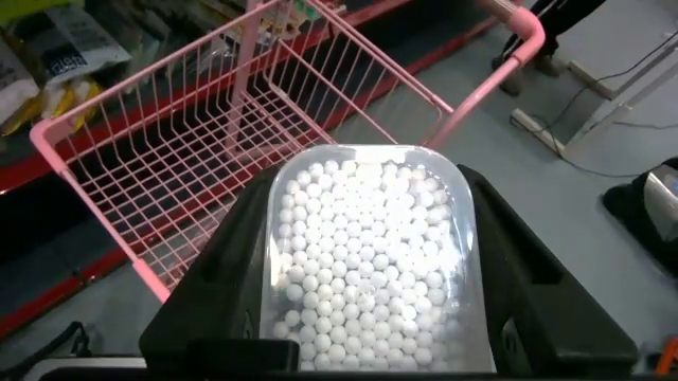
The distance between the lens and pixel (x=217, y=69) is 0.8 m.
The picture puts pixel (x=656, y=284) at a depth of 1.5 m.
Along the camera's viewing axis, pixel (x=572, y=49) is 2.2 m out.
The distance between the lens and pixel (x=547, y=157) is 1.7 m.
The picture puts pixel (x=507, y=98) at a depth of 1.8 m.
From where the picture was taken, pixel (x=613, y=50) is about 2.3 m away.
